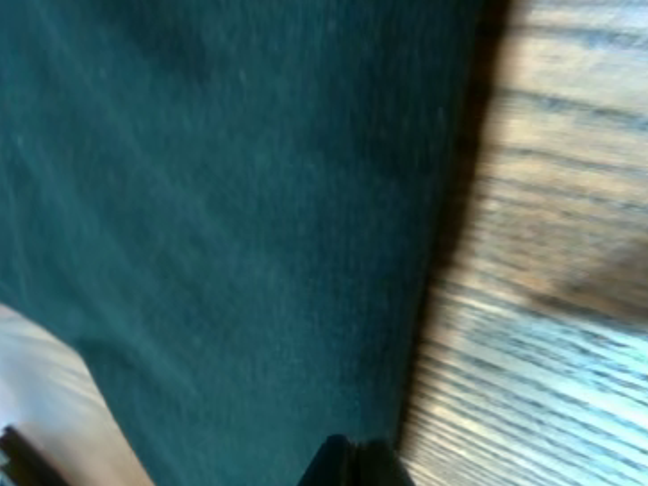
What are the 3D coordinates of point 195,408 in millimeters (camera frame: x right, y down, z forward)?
(-43, 56, 196)

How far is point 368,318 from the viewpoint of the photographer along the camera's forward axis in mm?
123

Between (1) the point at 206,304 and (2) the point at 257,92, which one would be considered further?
(1) the point at 206,304

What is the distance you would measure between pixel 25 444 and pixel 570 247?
1.831 ft

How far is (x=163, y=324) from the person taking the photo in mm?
187

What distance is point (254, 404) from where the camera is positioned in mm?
166

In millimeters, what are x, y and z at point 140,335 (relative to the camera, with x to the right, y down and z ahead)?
(-64, 32, 205)

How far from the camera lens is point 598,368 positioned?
0.096 m

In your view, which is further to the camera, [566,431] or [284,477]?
[284,477]

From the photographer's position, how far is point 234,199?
0.133 meters

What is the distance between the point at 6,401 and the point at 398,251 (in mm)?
509

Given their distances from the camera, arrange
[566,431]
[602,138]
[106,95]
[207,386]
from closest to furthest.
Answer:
[602,138], [566,431], [106,95], [207,386]

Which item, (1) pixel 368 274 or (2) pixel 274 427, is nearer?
(1) pixel 368 274

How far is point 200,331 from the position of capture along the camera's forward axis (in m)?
0.171

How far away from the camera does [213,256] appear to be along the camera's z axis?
0.150m

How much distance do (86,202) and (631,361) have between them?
6.53 inches

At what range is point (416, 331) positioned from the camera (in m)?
0.123

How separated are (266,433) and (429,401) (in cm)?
5.8

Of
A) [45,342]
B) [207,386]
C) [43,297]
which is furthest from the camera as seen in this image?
[45,342]

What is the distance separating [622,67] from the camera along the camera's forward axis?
7.5cm

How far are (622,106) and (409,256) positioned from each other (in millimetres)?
47

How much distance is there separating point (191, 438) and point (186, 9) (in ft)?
0.486

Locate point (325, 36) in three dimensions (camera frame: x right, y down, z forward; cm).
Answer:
(0.0, -3.4, 9.7)
